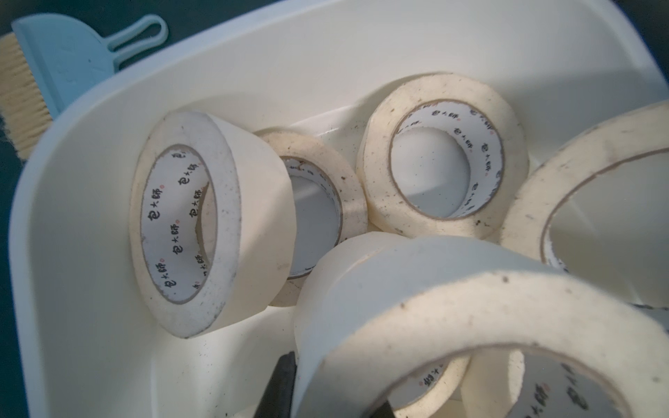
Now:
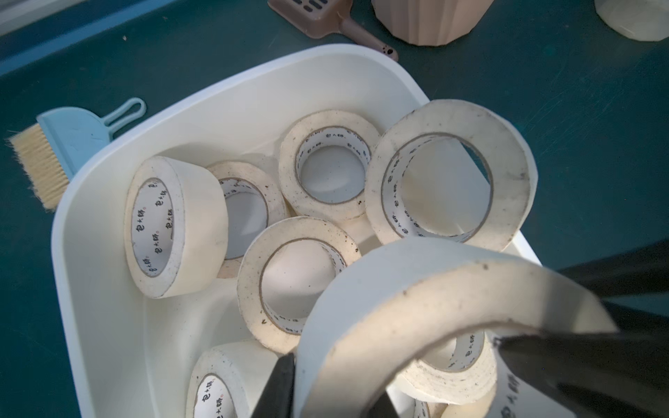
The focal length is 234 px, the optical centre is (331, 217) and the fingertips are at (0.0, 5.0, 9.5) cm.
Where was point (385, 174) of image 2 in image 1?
[566, 196]
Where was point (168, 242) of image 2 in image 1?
[191, 238]
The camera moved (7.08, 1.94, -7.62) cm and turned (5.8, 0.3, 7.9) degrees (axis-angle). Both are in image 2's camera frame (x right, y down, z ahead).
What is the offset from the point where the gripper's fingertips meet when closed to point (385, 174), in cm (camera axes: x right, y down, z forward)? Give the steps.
Match in image 1: (566, 196)
Lens distortion: small
Corrected for the turn = (566, 196) rotated by (-5.8, -0.3, -7.9) degrees = (558, 188)
Disparity in x = 558 - 385 = 173 px
Pixels from centre = 558 - 331 = 227 px
Depth = (focal length · move right - pixels from centre · move ahead) / disparity = (234 · 7.08 - 227 · (-7.62)) / 173 = (1656.72 - (-1729.74)) / 173 = 3386.46 / 173 = 19.6 cm
Right of the camera ≈ 4.5 cm
Down from the camera ≈ -3.4 cm
From the fingertips = (right, down, depth) - fingertips = (4.5, -3.4, 19.6) - (0.0, 5.0, 9.5) = (4.5, -8.4, 10.1) cm
Would closing now pinch that exact spot? no
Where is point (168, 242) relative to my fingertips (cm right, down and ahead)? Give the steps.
Match in image 1: (191, 238)
Lens distortion: small
Corrected for the turn = (191, 238) rotated by (-5.8, -0.3, -7.9) degrees = (193, 282)
Disparity in y = 282 - 242 = 40 px
Pixels from centre = 282 - 217 = 65 px
Depth = (focal length · move down - pixels from centre · move ahead) / disparity = (234 · 1.94 - 65 · (-7.62)) / 40 = (453.96 - (-495.3)) / 40 = 949.26 / 40 = 23.7 cm
Right of the camera = (x - centre x) · depth / focal length = (168 - 331) · 23.7 / 234 = -16.5 cm
Down from the camera = (y - centre y) · depth / focal length = (242 - 217) · 23.7 / 234 = 2.5 cm
From the fingertips = (right, down, depth) - fingertips = (-16.5, 2.5, 23.7) - (0.0, 5.0, 9.5) = (-16.5, -2.5, 14.2) cm
Would closing now pinch that exact spot? no
